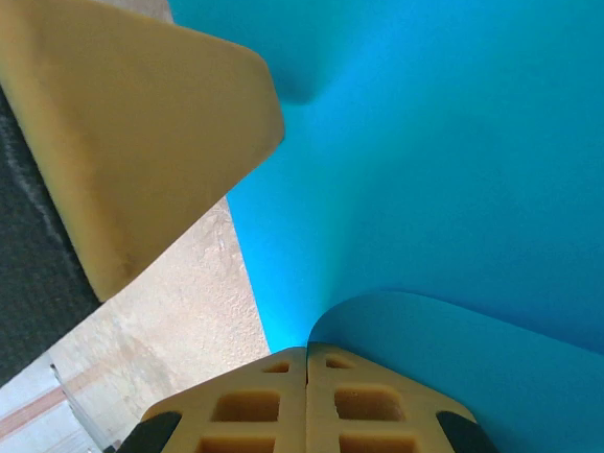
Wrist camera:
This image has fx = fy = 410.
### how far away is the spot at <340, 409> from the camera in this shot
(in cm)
The depth is 7.4 centimeters.

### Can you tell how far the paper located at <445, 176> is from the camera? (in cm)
Close to 6.0 centimeters.

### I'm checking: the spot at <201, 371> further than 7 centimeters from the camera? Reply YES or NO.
YES.

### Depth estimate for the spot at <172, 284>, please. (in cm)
Approximately 15.0 centimeters.

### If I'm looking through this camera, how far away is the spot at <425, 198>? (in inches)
About 2.5 inches.

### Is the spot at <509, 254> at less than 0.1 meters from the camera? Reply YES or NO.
YES.

